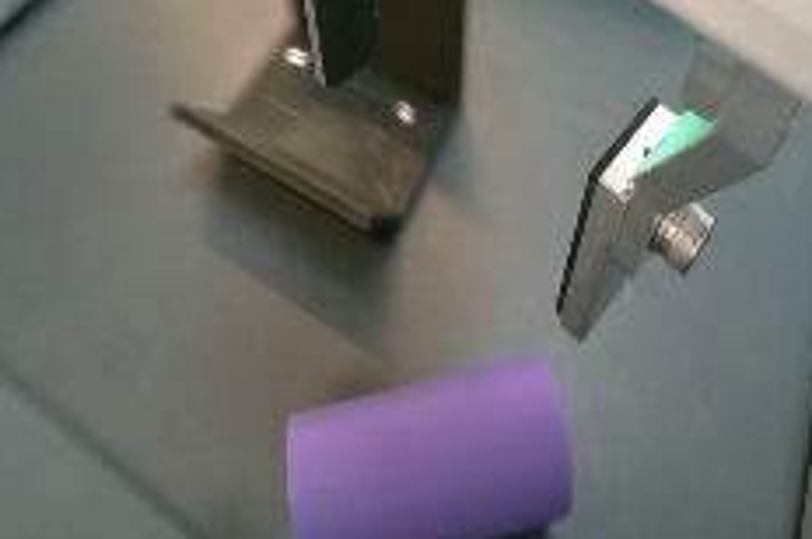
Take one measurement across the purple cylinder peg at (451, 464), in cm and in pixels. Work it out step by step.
Physical span ~ 9.8 cm
Edges: (292, 504), (567, 436)
Apparent span = sqrt((567 - 292)**2 + (504 - 436)**2) = 283 px
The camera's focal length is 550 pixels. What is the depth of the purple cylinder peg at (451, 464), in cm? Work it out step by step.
Depth = focal length * physical span / apparent span = 550 * 9.8 / 283 = 19.0 cm
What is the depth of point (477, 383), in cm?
20.6
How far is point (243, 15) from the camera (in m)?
0.364
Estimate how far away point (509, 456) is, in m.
0.193
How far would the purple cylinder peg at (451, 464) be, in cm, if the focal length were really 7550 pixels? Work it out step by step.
Depth = focal length * physical span / apparent span = 7550 * 9.8 / 283 = 261.4 cm
